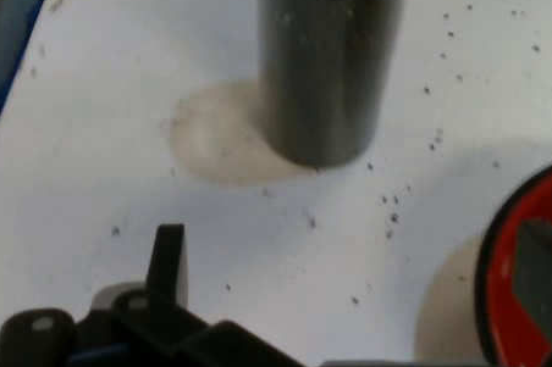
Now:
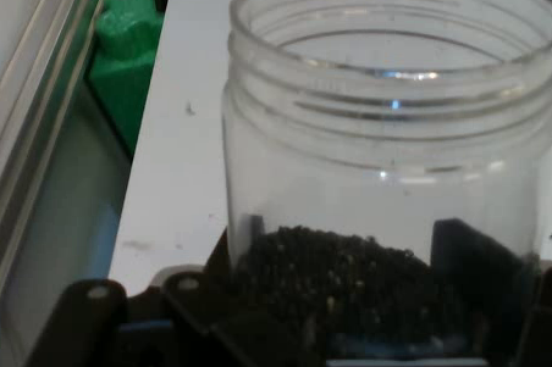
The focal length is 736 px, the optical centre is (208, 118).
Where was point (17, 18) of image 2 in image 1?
out of view
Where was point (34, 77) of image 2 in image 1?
out of view
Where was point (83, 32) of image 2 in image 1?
out of view
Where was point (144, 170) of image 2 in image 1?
out of view
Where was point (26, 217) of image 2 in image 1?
out of view
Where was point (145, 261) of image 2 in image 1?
out of view
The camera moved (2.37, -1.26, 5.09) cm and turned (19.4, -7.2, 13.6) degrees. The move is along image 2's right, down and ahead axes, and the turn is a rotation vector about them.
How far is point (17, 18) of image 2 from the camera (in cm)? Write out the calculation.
Same point in image 1: out of view, so can't triangulate
Depth: about 82.0 cm
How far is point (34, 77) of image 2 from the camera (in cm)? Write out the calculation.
Same point in image 1: out of view, so can't triangulate
Depth: about 69.8 cm
